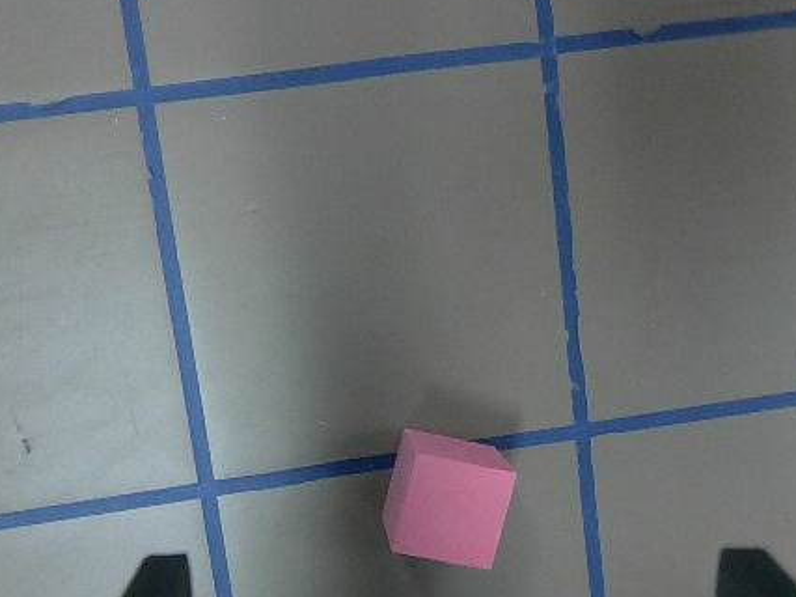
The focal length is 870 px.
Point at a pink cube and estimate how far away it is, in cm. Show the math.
Location: (450, 500)
Edge pixels: (433, 561), (463, 439)
Span in pixels = √((463 − 433)² + (561 − 439)²) = 126 px
Actual span ≈ 7.4 cm
Distance = focal length × actual span / span in pixels = 870 × 7.4 / 126 = 51.1 cm
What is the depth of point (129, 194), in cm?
50.3
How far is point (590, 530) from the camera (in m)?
0.561
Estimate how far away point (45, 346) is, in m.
0.510
